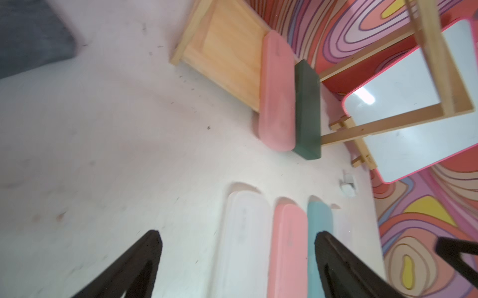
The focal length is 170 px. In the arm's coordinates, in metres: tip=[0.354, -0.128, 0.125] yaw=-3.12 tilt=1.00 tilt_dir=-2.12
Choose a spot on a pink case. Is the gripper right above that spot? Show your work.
Pink case: at (277, 83)
Where the gripper would land: (172, 224)
Offset right in the image ≈ 0.135 m
Offset up in the image ≈ 0.205 m
Image right, in the arm's axes = (cos(yaw), sin(yaw)) = (cos(-3.12), sin(-3.12)) = (-1.000, -0.022)
Image up, in the arm's axes = (-sin(yaw), cos(yaw)) = (0.022, -1.000)
Move = offset right × image right + offset up × image up = 0.135 × (-1.000, -0.022) + 0.205 × (0.022, -1.000) = (-0.130, -0.208) m
Goal = tip + move = (0.354, -0.128) + (-0.130, -0.208) = (0.224, -0.336) m
Length of the move = √((-0.130)² + (-0.208)²) = 0.245 m
Lined up (within 0.02 m)? 0.245 ≥ 0.02, so no
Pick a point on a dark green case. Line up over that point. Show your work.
Dark green case: at (307, 81)
Where the gripper would land: (172, 224)
Offset right in the image ≈ 0.225 m
Offset up in the image ≈ 0.248 m
Image right, in the arm's axes = (cos(yaw), sin(yaw)) = (cos(-3.12), sin(-3.12)) = (-1.000, -0.022)
Image up, in the arm's axes = (-sin(yaw), cos(yaw)) = (0.022, -1.000)
Move = offset right × image right + offset up × image up = 0.225 × (-1.000, -0.022) + 0.248 × (0.022, -1.000) = (-0.220, -0.253) m
Goal = tip + move = (0.354, -0.128) + (-0.220, -0.253) = (0.134, -0.381) m
Length of the move = √((-0.220)² + (-0.253)²) = 0.335 m
Already lined up (within 0.02 m)? 0.335 ≥ 0.02, so no
